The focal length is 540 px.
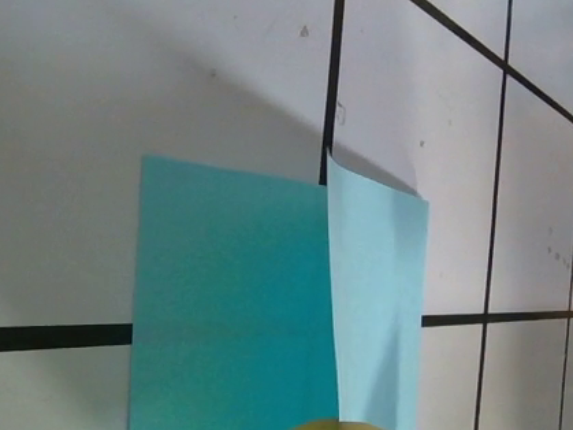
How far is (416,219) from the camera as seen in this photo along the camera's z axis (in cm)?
17.0

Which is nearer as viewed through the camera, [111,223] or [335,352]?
[111,223]

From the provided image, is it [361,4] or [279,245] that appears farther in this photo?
[361,4]

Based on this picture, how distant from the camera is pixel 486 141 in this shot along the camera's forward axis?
0.20 m

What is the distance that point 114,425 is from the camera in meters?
0.10

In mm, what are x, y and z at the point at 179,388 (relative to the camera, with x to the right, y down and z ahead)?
(-22, 35, 110)

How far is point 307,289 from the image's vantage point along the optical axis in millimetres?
136

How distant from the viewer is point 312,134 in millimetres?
137

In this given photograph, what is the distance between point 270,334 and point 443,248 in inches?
3.21

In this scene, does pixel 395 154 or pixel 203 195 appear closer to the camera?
pixel 203 195

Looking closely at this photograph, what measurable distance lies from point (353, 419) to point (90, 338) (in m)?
0.08

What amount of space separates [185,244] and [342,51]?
69 mm

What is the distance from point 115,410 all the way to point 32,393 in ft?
0.05

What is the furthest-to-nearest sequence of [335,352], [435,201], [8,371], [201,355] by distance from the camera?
[435,201]
[335,352]
[201,355]
[8,371]

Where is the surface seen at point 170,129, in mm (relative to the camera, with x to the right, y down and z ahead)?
(-23, -17, 109)

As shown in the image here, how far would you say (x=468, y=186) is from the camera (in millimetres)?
193

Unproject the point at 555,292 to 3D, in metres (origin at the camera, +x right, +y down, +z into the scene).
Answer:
(0.135, 0.038, 0.259)

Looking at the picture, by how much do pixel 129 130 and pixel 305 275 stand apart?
0.183 ft

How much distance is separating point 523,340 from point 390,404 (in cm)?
10.2

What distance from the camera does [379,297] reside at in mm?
156

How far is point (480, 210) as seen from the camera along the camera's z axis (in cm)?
20.0

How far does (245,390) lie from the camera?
122mm

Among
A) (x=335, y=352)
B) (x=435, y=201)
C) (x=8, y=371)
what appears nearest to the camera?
(x=8, y=371)
